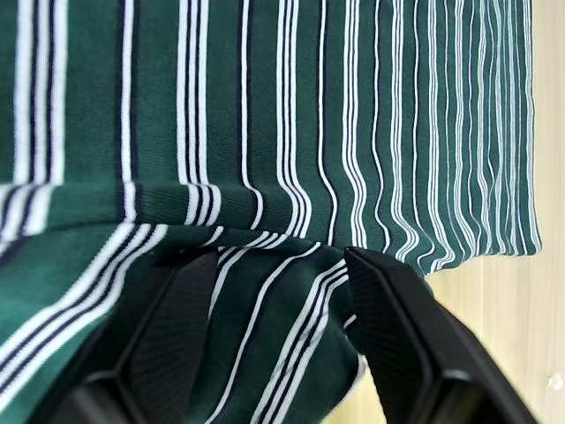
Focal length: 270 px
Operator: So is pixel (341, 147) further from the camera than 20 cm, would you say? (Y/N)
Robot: N
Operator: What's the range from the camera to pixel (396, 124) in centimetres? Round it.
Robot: 17 cm
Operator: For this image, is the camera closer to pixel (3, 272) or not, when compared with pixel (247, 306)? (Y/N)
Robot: Y
